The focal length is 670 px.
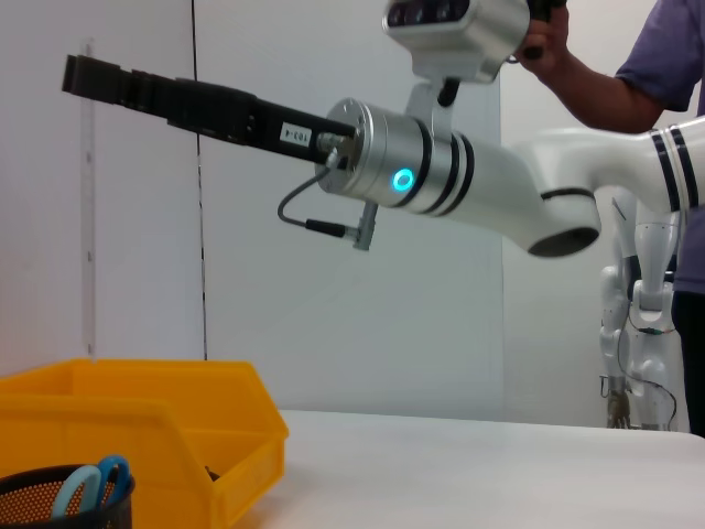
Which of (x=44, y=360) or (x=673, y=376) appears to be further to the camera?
(x=673, y=376)

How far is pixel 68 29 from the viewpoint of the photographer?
25.55 inches

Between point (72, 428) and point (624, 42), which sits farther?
point (624, 42)

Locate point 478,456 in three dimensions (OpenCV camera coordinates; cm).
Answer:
(13.6, 19.3, 68.6)

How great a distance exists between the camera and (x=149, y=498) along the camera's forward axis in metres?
0.468

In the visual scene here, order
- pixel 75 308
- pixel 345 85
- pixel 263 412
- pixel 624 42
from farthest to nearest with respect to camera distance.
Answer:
pixel 624 42 → pixel 345 85 → pixel 75 308 → pixel 263 412

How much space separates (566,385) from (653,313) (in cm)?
78.6

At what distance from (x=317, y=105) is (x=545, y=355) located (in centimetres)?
187.3

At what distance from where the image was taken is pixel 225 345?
91.0 centimetres

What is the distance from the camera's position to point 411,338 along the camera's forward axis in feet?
2.829

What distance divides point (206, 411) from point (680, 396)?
1.501 metres

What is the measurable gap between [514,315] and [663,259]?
788mm

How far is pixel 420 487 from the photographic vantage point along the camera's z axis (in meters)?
0.609

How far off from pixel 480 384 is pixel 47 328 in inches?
19.99

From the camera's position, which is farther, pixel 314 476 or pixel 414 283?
pixel 414 283

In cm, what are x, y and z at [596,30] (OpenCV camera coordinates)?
(86.8, -81.9, 233.8)

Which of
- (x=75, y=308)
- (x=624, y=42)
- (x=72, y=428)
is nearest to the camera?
(x=72, y=428)

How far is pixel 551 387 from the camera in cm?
248.1

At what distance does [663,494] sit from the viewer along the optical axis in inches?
22.69

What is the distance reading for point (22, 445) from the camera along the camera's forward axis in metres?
0.496

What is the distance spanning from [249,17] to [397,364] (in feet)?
1.590

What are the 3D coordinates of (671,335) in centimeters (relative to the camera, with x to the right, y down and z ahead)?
(83.1, 17.4, 172.4)

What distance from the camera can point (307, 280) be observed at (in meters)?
0.881
